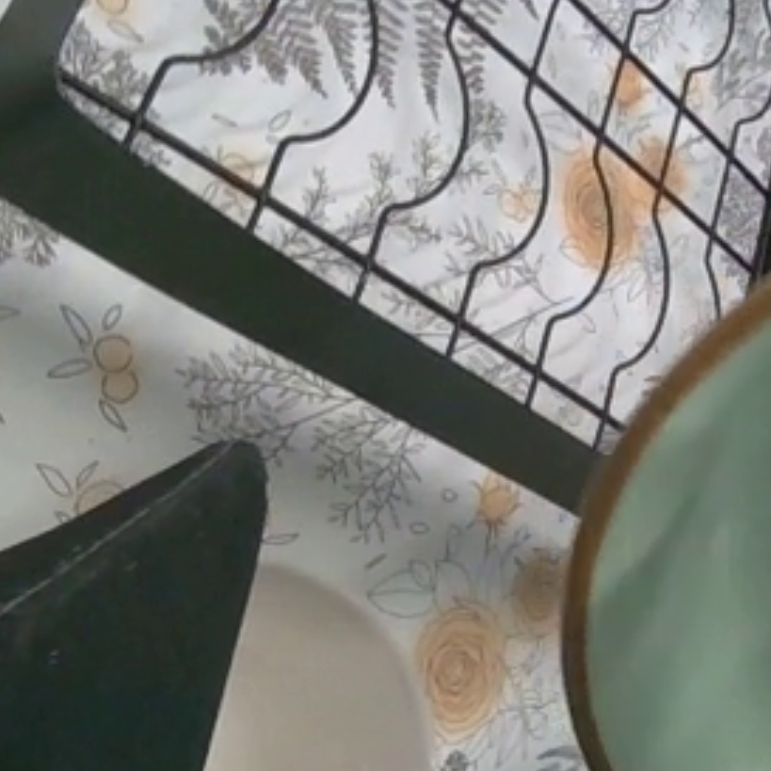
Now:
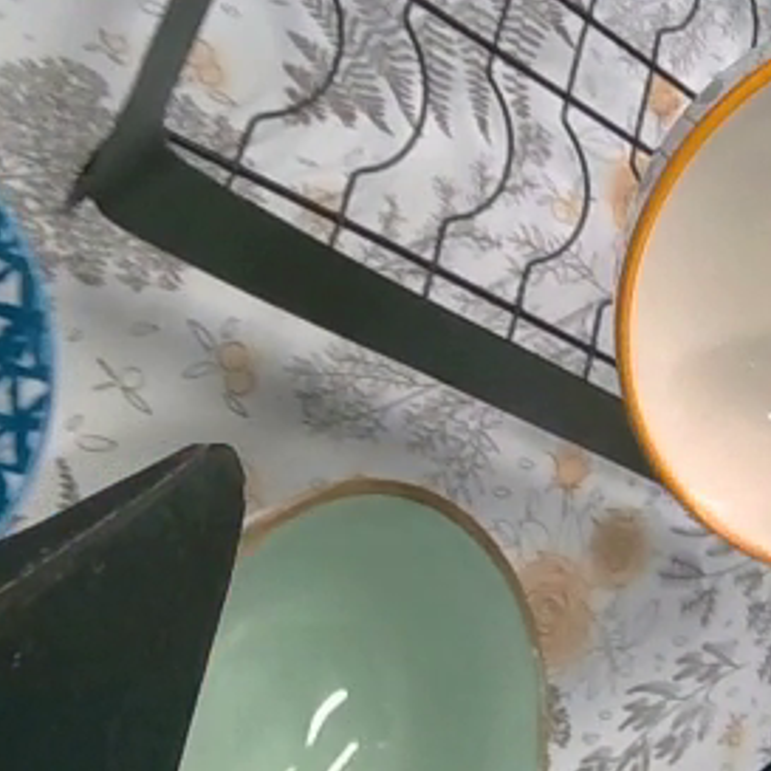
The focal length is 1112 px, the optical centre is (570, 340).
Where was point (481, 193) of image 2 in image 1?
[424, 176]
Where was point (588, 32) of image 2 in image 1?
[560, 3]
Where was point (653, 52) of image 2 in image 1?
[626, 34]
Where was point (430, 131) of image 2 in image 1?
[372, 98]
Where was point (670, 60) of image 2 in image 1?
[638, 45]
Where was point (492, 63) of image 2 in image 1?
[451, 26]
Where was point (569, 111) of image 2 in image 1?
[532, 91]
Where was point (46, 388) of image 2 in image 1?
out of view
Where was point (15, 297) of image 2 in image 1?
out of view
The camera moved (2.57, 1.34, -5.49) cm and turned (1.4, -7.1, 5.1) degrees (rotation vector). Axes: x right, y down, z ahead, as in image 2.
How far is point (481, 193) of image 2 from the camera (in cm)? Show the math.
Match in image 1: (424, 176)
Lens distortion: small
Without the rotation = (424, 176) rotated by (-1.4, 7.1, -5.1) degrees = (550, 212)
Shift in x = 550 - 481 = 69 px
Pixels from centre = 550 - 570 = -20 px
Depth = (focal length · move right - pixels from centre · move ahead) / shift = (1112 · 2.57 - (-20) · (-5.49)) / 69 = (2857.84 - 109.8) / 69 = 2748.04 / 69 = 39.8 cm
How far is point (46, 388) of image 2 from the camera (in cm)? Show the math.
Match in image 1: out of view, so can't triangulate
Estimated depth ≈ 22.3 cm
